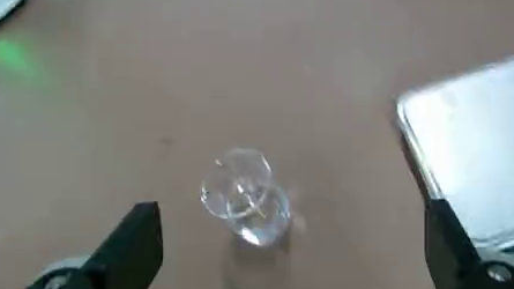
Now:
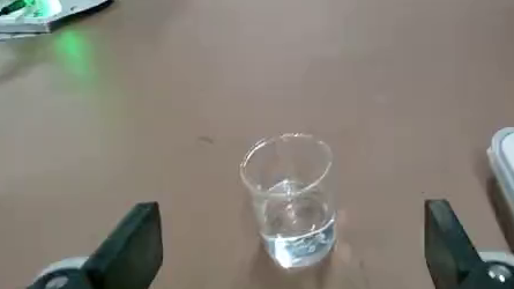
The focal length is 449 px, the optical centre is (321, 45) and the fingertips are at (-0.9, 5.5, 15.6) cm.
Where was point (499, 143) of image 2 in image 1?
[402, 108]
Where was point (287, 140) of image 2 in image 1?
[234, 155]
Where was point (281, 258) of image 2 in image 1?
[253, 240]
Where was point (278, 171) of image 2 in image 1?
[234, 180]
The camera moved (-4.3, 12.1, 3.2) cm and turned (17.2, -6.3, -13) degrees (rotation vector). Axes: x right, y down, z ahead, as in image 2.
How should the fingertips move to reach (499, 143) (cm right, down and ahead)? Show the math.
Match in image 1: (402, 108)
Lens distortion: small
With the camera's turn undone = (402, 108) rotated by (-17.2, 6.3, 13) degrees = (430, 285)
Disparity in y = 285 - 143 = 142 px
Pixels from centre = 285 - 45 = 240 px
Depth = (focal length * move down - pixels from centre * move ahead) / disparity = (449 * 12.1 - 240 * 3.2) / 142 = (5432.9 - 768) / 142 = 4664.9 / 142 = 32.9 cm
Right of the camera = (x - centre x) * depth / focal length = (499 - 321) * 32.9 / 449 = 13.0 cm
Down from the camera = (y - centre y) * depth / focal length = (143 - 45) * 32.9 / 449 = 7.2 cm
Offset = (right, down, depth) - fingertips = (13.0, 7.2, 32.9) - (-0.9, 5.5, 15.6) = (13.9, 1.7, 17.3) cm
Between the fingers? no
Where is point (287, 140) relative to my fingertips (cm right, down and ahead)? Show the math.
Match in image 1: (234, 155)
Lens distortion: small
With the camera's turn undone = (234, 155) rotated by (-17.2, 6.3, 13) degrees = (236, 289)
Disparity in y = 289 - 140 = 149 px
Pixels from centre = 289 - 45 = 244 px
Depth = (focal length * move down - pixels from centre * move ahead) / disparity = (449 * 12.1 - 244 * 3.2) / 149 = (5432.9 - 780.8) / 149 = 4652.1 / 149 = 31.2 cm
Right of the camera = (x - centre x) * depth / focal length = (287 - 321) * 31.2 / 449 = -2.4 cm
Down from the camera = (y - centre y) * depth / focal length = (140 - 45) * 31.2 / 449 = 6.6 cm
Offset = (right, down, depth) - fingertips = (-2.4, 6.6, 31.2) - (-0.9, 5.5, 15.6) = (-1.5, 1.1, 15.6) cm
Between the fingers? no
